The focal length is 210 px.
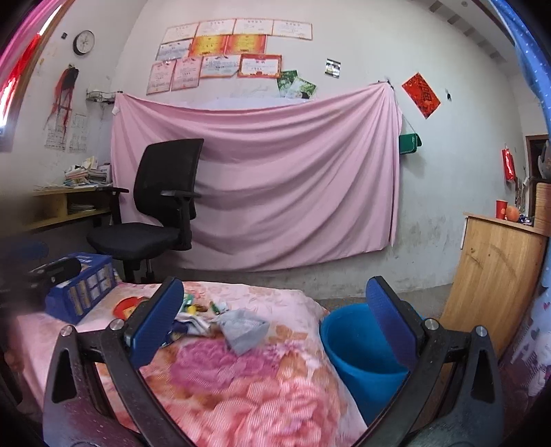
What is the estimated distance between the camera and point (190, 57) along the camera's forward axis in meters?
1.090

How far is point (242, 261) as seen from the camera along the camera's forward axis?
1228 millimetres

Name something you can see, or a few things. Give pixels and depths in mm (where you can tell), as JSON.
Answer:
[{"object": "blue bucket", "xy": [362, 351], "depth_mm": 476}, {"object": "grey crumpled wrapper", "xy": [243, 328], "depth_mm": 268}, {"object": "wooden cabinet", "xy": [492, 275]}]

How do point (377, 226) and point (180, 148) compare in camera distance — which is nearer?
point (180, 148)

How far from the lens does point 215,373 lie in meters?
0.204

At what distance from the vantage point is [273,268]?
124.9 cm

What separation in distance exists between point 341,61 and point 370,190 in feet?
3.114

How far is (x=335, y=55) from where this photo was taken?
1.119m

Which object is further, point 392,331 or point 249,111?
point 249,111

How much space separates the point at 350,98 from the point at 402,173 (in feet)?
2.026

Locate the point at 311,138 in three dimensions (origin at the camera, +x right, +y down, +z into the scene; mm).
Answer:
(232, -473, 1168)

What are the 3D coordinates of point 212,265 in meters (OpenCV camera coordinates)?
(-0.357, 0.282, 1.226)

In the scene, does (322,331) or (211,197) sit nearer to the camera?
(322,331)

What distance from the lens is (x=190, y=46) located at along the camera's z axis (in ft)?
3.519

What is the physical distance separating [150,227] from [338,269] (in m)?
1.168

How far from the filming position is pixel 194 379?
0.607 feet

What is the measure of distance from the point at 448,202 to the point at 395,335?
6.151 ft

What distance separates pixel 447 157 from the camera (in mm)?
1238
